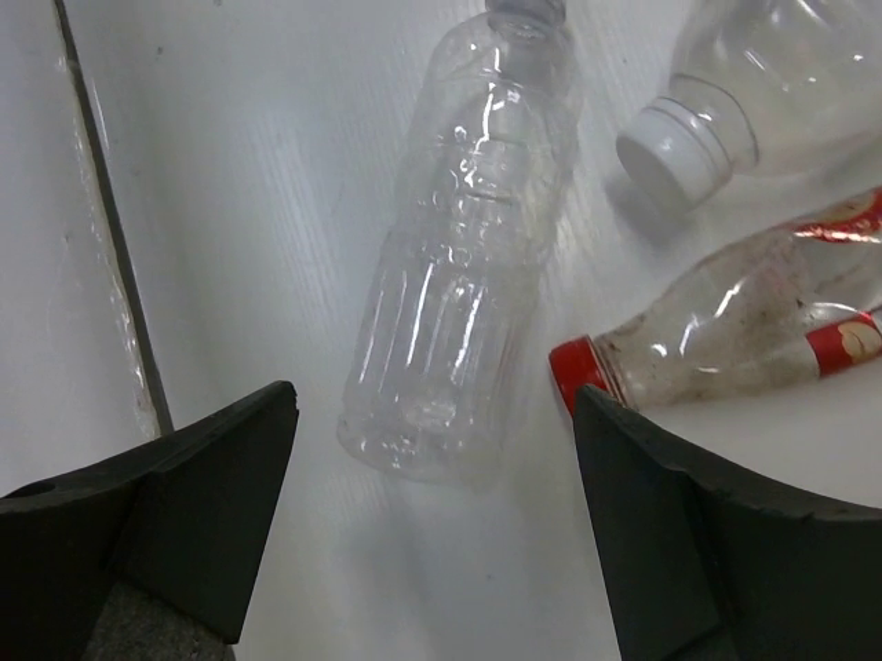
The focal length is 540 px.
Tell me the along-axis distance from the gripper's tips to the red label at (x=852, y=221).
6.6 cm.
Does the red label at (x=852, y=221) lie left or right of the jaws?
Right.
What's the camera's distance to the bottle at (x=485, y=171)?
24.5 cm.
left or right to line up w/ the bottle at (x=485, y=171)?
Right.
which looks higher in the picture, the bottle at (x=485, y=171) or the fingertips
The bottle at (x=485, y=171).
